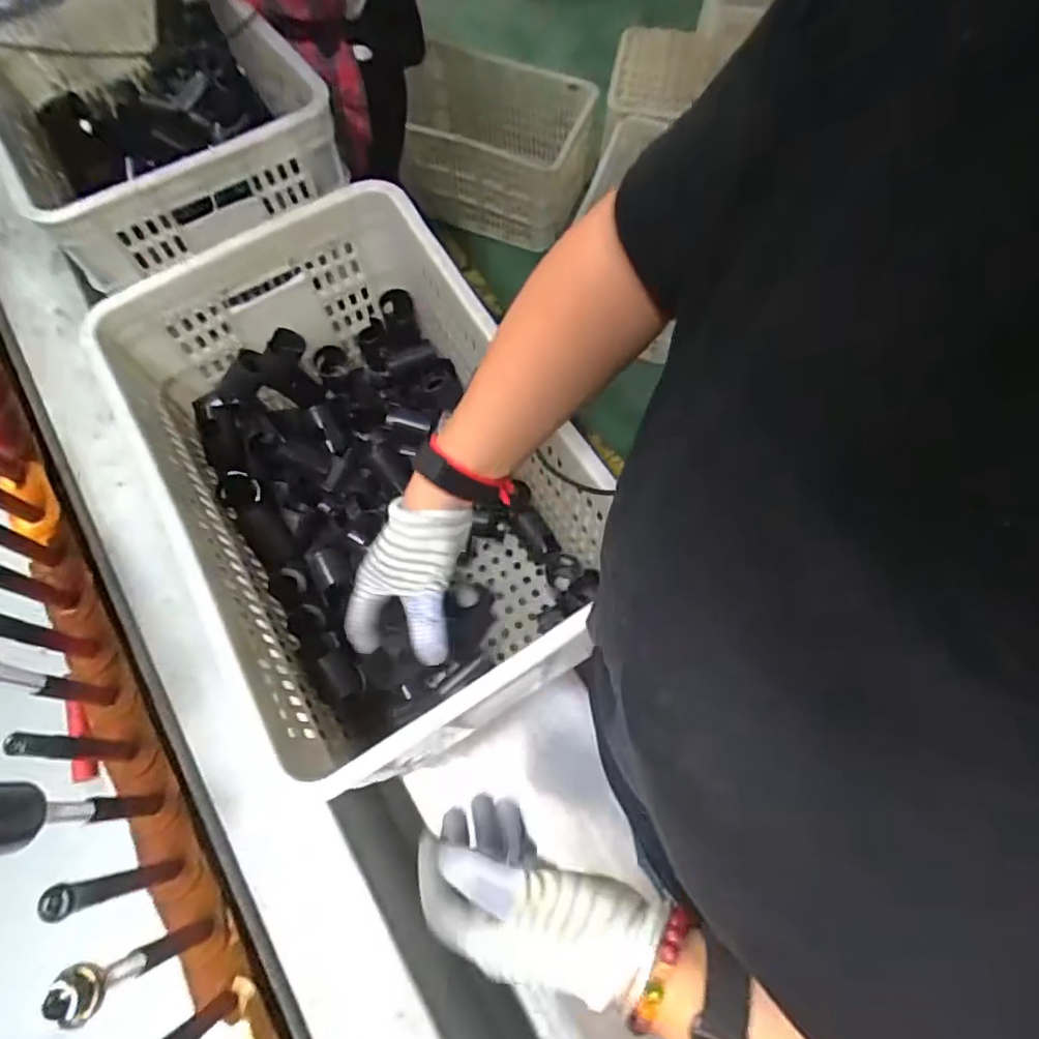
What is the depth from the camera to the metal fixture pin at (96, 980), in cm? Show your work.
Edge pixels: (56, 1024), (209, 917)
Physical size across the line of sight ≈ 12.2 cm
Size in the image = √((209 - 56)² + (1024 - 917)²) = 187 px
Focal length ≈ 630 px
Distance = focal length · physical size / size in the image = 630 · 12.2 / 187 = 41.1 cm
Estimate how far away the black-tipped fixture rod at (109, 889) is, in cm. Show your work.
Edge pixels: (37, 913), (180, 859)
Physical size across the line of sight ≈ 10.8 cm
Size in the image = √((180 - 37)² + (913 - 859)²) = 153 px
Distance = focal length · physical size / size in the image = 630 · 10.8 / 153 = 44.5 cm
